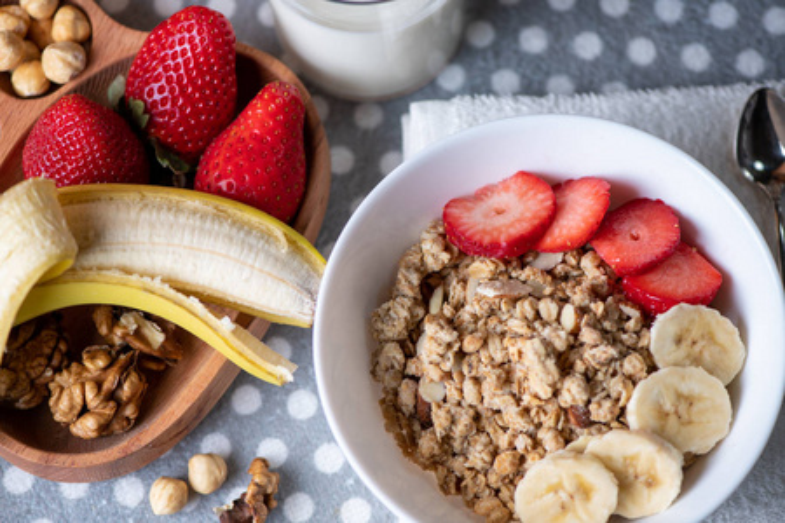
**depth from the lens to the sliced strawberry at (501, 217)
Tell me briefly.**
Maybe 34.0 cm.

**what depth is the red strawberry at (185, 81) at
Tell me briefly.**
It's 37.8 cm away.

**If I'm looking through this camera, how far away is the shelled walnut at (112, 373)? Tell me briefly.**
That's 37.8 cm.

